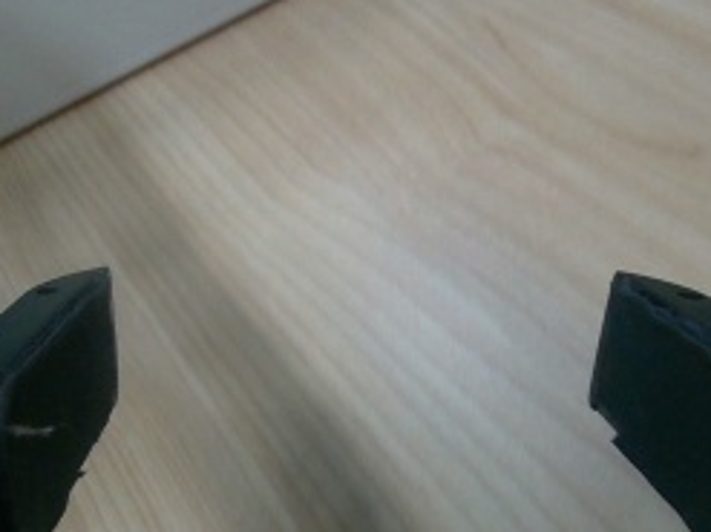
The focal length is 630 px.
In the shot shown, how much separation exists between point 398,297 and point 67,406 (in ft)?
0.399

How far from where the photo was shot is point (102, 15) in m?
0.231

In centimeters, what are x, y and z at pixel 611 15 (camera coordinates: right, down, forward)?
(9.9, -9.7, 25.5)

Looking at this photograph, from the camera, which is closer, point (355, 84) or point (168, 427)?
point (168, 427)

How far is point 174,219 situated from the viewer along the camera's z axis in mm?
209

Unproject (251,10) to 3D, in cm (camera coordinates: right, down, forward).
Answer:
(-4.6, -11.3, 27.3)

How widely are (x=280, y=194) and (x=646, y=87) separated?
0.134m

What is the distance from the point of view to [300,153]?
0.731 feet

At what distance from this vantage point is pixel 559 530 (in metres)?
0.148

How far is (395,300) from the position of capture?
18.6 centimetres

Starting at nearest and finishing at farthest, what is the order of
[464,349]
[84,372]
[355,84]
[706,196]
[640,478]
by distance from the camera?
1. [84,372]
2. [640,478]
3. [464,349]
4. [706,196]
5. [355,84]

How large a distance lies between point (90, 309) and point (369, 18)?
0.216 m

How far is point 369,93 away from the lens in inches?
9.40

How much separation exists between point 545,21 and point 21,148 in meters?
0.212

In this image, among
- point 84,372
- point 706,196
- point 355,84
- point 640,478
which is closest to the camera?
point 84,372

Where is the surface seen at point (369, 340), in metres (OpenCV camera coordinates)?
(0.004, 0.021, 0.179)

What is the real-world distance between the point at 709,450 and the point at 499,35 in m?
0.210

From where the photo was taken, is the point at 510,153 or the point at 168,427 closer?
the point at 168,427

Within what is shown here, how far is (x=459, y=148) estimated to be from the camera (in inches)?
8.65

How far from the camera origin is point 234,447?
0.535 ft

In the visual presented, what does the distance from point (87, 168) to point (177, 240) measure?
0.054 metres

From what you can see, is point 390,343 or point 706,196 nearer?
point 390,343

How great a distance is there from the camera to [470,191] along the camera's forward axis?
208 millimetres
